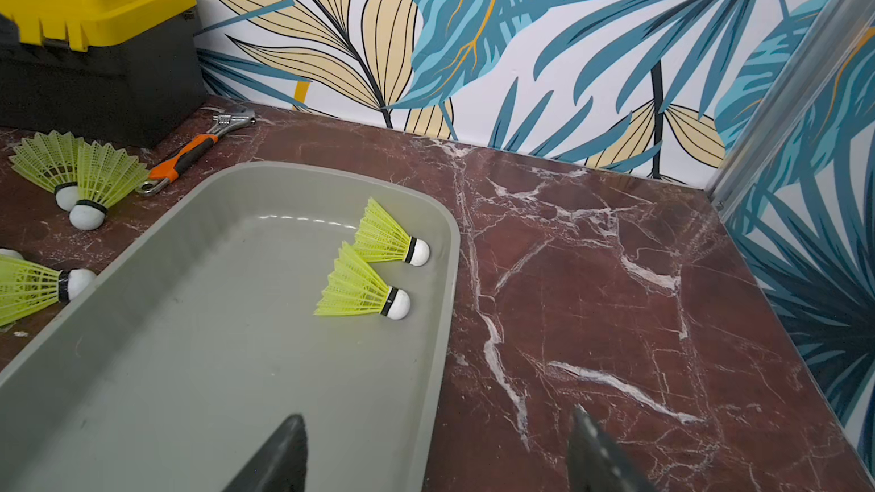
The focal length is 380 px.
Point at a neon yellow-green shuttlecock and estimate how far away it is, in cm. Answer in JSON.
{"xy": [356, 293], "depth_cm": 34.8}
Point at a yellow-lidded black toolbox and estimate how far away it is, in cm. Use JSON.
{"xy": [45, 32], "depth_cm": 38.7}
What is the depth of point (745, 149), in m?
0.550
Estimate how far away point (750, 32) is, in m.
0.487
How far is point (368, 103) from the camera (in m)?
0.622
